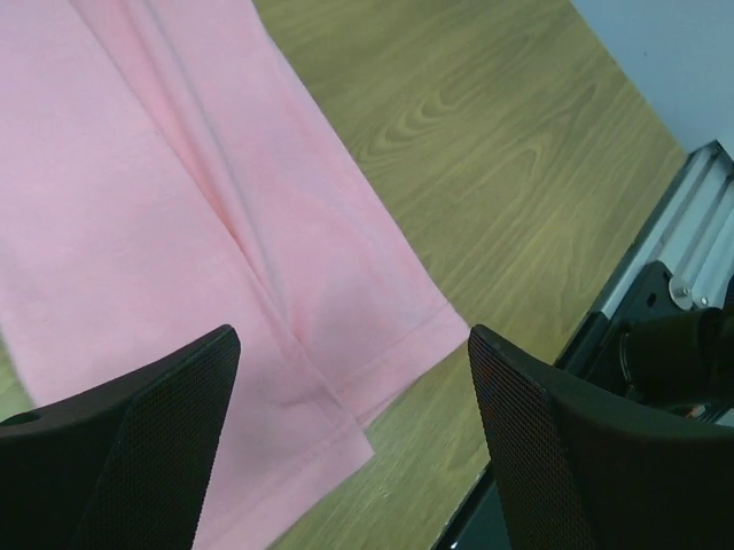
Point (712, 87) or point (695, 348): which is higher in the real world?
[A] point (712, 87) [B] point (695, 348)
[B] point (695, 348)
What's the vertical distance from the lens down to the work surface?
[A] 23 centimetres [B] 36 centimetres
[A] 23 centimetres
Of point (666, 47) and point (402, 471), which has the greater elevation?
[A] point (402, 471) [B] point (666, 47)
[B] point (666, 47)
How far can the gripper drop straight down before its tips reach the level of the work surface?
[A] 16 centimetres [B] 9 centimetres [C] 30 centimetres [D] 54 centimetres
[B] 9 centimetres
